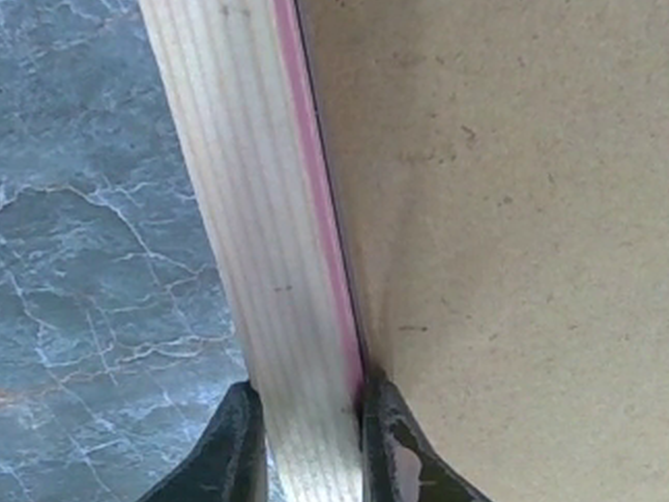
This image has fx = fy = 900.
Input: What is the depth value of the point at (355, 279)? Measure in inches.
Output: It's 5.7 inches away.
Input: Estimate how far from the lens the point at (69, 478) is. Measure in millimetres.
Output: About 184 millimetres from the camera.
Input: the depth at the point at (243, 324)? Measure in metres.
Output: Roughly 0.132 metres.
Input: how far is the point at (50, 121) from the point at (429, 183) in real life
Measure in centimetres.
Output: 5.7 centimetres or so.
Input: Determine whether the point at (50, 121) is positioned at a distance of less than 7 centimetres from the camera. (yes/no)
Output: no
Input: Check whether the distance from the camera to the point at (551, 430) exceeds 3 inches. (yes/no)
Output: yes
